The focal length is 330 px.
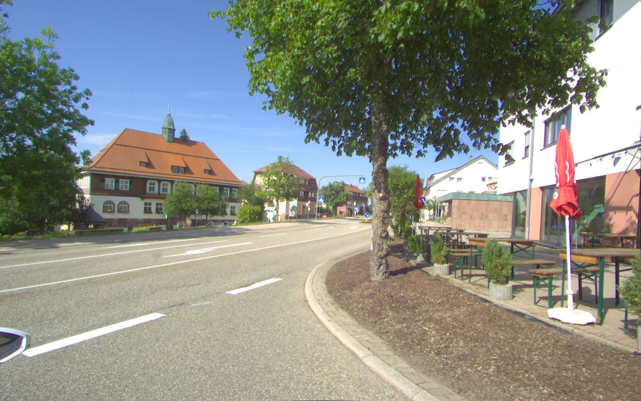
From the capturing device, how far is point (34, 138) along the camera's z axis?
14.3 m

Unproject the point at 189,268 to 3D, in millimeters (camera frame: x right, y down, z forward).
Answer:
(-3397, 1545, 8489)

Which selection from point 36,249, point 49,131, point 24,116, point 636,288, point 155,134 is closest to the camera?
point 636,288

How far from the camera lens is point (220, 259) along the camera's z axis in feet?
33.3

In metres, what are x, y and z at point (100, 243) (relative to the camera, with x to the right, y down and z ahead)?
(-9.19, 1.46, 13.70)

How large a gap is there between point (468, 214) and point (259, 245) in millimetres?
24485

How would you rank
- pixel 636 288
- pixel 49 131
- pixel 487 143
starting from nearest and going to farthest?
1. pixel 636 288
2. pixel 487 143
3. pixel 49 131

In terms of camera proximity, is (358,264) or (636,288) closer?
(636,288)

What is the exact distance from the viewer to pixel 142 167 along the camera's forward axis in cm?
5794

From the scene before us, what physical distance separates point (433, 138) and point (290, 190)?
2565cm

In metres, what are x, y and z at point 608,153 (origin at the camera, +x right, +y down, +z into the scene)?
(8.78, -1.57, 10.00)

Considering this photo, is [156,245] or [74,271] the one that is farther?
[156,245]

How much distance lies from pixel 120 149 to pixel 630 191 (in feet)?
217

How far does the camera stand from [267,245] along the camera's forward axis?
13.9m

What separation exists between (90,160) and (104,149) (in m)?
51.4

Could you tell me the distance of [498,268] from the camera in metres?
4.74

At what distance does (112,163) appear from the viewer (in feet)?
180

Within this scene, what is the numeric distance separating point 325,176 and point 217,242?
3112 cm

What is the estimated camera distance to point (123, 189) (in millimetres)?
55328

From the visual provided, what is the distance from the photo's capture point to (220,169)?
69.8 metres

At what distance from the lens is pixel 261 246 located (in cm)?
1348

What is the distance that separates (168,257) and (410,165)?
11.3m
